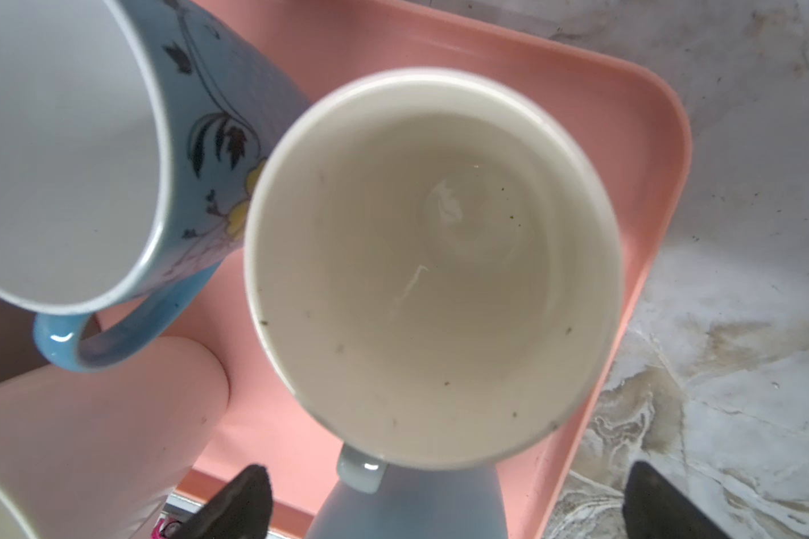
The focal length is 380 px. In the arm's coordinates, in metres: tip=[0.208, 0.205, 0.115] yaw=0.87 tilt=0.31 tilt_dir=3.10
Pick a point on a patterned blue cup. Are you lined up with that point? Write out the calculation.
Patterned blue cup: pixel (27, 122)
Spot straight below the gripper: (482, 327)
Offset right in the image ≈ -0.131 m
Offset up in the image ≈ 0.083 m
Image right, in the arm's axes = (cos(yaw), sin(yaw)) = (cos(0.87), sin(0.87)) = (0.645, 0.764)
Image up, in the arm's axes = (-sin(yaw), cos(yaw)) = (-0.764, 0.645)
Move = offset right · image right + offset up · image up = -0.131 · (0.645, 0.764) + 0.083 · (-0.764, 0.645) = (-0.148, -0.047) m
New position = tip + move = (0.208, 0.205) + (-0.148, -0.047) = (0.060, 0.158) m
Distance to move = √((-0.148)² + (-0.047)²) = 0.155 m
Lined up (within 0.02 m)? 0.155 ≥ 0.02, so no
